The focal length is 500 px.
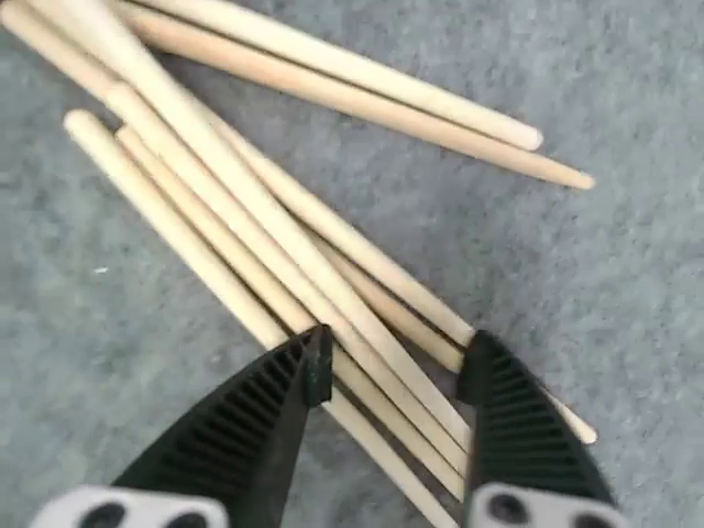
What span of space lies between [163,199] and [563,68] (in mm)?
114

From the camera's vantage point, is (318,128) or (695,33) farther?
(695,33)

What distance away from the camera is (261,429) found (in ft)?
0.310

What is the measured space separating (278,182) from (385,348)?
0.050 m

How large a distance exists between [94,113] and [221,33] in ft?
0.102

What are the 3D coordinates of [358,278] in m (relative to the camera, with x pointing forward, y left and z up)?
(0.128, -0.003, -0.005)

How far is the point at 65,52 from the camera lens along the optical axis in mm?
94

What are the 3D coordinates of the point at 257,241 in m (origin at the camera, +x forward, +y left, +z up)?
(0.114, 0.020, 0.004)

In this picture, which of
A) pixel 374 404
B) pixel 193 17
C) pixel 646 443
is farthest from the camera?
pixel 646 443

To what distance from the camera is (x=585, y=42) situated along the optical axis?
0.142 metres

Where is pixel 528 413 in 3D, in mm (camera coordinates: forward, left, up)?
(99, -36, -30)

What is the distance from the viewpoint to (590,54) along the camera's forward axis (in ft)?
0.471

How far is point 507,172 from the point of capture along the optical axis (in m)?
0.142

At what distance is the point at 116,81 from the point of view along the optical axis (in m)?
0.098

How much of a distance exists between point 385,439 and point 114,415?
0.072 metres

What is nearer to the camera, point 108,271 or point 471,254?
point 108,271

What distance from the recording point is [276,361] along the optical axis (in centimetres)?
11.0

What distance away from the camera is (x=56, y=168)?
102mm

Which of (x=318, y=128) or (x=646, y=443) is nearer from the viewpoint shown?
(x=318, y=128)

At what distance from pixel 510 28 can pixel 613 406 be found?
5.25 inches

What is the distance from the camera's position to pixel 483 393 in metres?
0.105

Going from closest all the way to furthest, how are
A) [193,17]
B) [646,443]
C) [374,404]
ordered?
[193,17] < [374,404] < [646,443]

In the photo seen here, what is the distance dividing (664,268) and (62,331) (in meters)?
0.183
